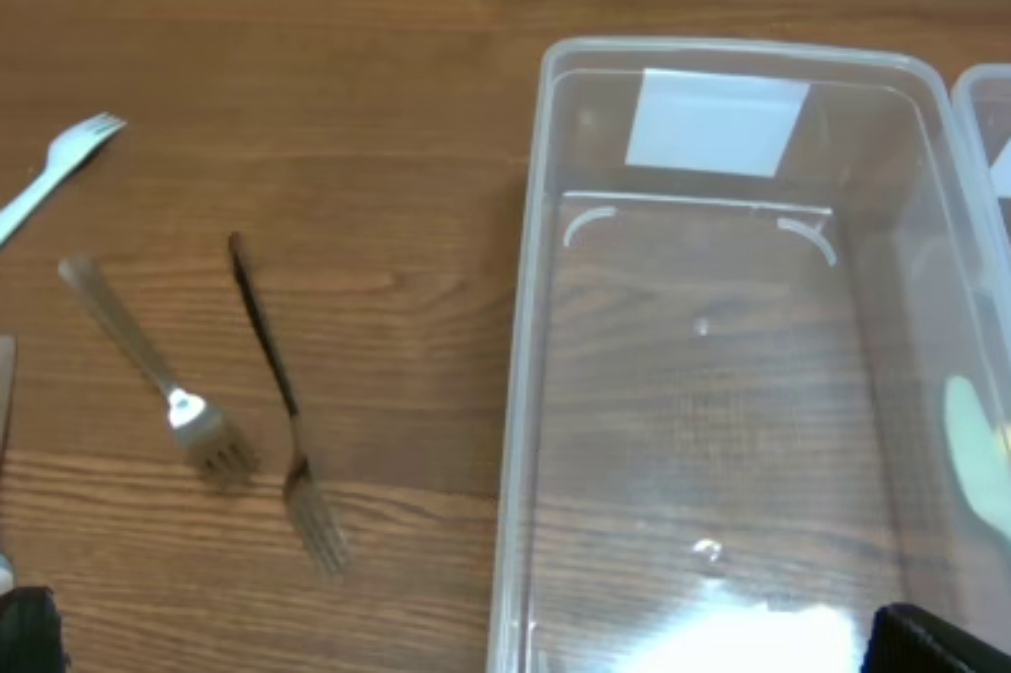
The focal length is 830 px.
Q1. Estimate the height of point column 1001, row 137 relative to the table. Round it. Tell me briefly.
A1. Relative to the table, the height of point column 1001, row 137 is 7 cm.

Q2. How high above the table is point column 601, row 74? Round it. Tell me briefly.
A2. Measured up from the table, point column 601, row 74 is at 9 cm.

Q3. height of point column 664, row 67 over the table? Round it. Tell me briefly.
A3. Point column 664, row 67 is 9 cm above the table.

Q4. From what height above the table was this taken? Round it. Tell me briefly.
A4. The lens's height over the table is 36 cm.

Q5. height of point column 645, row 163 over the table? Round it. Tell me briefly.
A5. Point column 645, row 163 is 3 cm above the table.

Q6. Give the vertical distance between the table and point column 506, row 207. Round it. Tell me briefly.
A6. Measured up from the table, point column 506, row 207 is at 0 cm.

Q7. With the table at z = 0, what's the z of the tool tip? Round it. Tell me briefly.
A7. The tool tip's height over the table is 26 cm.

